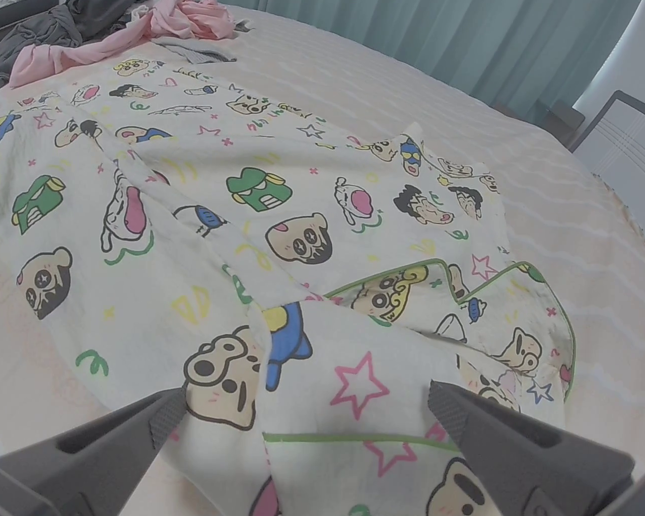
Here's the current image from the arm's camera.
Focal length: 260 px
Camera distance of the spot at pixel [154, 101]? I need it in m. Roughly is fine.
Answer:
0.22 metres
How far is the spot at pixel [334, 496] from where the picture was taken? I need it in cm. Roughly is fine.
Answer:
8 centimetres
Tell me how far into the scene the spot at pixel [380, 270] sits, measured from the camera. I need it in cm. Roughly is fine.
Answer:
18 centimetres
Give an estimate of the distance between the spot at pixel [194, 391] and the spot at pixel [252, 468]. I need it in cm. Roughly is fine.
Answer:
4 centimetres
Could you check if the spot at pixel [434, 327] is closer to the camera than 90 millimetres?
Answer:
No
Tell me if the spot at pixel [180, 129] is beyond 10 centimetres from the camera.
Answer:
Yes
